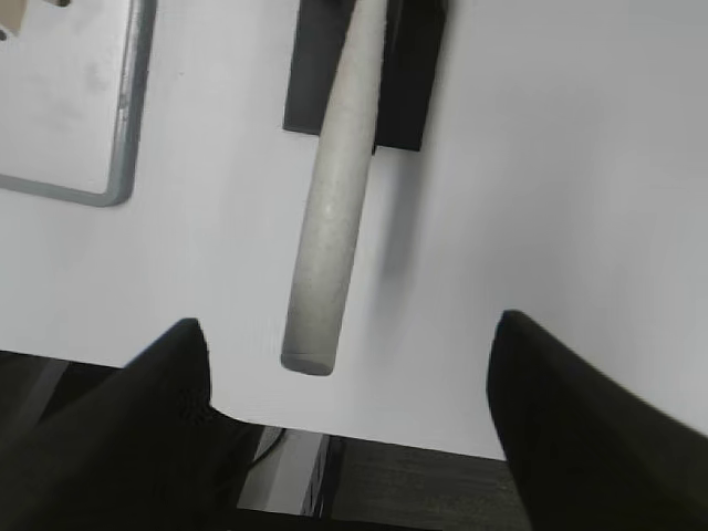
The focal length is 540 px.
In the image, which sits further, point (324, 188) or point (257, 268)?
point (257, 268)

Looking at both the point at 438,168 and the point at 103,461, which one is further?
the point at 438,168

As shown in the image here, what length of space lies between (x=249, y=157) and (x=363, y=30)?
0.161 m

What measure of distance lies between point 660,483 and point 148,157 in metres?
0.305

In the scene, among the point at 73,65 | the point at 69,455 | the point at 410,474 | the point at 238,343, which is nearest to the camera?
the point at 69,455

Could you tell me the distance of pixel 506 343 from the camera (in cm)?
11.0

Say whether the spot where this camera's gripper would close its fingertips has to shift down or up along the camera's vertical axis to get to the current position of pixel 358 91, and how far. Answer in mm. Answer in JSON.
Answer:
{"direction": "up", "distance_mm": 73}

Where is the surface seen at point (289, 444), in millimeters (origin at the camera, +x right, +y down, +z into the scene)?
(-88, 260, 710)

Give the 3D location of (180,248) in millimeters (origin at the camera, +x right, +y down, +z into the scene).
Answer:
(-105, 2, 326)

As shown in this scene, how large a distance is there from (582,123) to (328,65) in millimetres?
148

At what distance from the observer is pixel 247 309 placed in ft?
1.102

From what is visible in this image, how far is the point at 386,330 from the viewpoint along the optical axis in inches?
13.39

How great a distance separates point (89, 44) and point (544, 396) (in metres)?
0.299

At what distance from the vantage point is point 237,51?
30.1 centimetres

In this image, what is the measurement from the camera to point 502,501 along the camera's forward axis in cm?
149.6

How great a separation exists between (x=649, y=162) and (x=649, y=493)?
0.981 ft

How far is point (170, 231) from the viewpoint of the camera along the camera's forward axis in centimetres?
32.4

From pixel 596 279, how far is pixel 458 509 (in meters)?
1.367

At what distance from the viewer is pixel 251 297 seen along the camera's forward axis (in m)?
0.334

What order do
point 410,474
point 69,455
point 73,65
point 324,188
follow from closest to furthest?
point 69,455, point 324,188, point 73,65, point 410,474

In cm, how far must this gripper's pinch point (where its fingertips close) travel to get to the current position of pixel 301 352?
6.2

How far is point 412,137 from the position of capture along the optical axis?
0.308 m

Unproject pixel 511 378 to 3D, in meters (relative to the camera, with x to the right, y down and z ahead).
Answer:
(0.031, 0.027, 0.108)

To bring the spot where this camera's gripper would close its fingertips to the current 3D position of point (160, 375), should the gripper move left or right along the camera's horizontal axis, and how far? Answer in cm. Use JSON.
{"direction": "left", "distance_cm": 3.2}

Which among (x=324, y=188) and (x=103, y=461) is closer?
(x=103, y=461)

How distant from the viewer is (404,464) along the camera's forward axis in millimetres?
1459

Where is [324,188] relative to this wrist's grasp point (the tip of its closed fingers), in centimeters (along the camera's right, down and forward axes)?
(-0.9, -4.3, 5.1)
